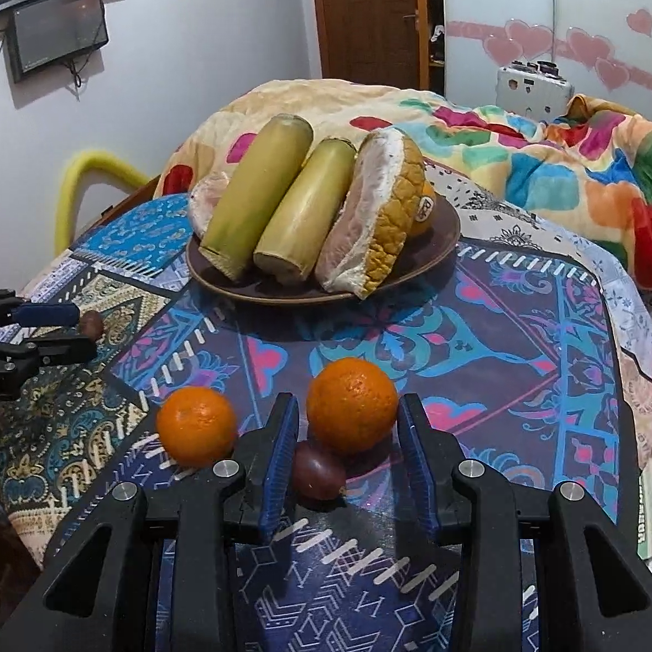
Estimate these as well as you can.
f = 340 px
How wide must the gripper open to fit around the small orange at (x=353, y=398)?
3.3 centimeters
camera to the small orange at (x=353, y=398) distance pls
10.7 centimeters
